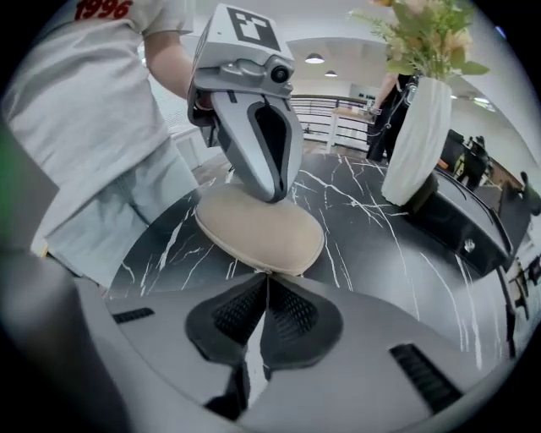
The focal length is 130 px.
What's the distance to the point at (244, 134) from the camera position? 0.089 meters
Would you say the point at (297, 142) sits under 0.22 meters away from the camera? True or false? True
